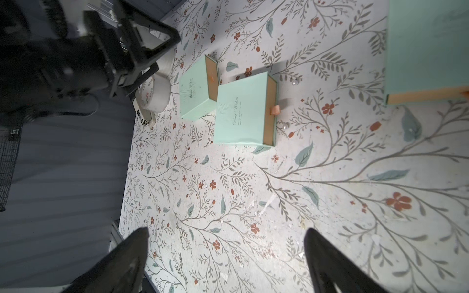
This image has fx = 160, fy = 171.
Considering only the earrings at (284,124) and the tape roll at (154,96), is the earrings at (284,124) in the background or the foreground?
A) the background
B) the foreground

B

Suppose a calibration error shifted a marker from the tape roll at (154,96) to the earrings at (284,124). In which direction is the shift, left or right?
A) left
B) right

B

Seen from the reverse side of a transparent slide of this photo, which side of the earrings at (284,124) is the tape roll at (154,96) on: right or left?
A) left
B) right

B

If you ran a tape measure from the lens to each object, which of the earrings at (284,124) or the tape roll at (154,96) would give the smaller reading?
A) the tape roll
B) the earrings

B

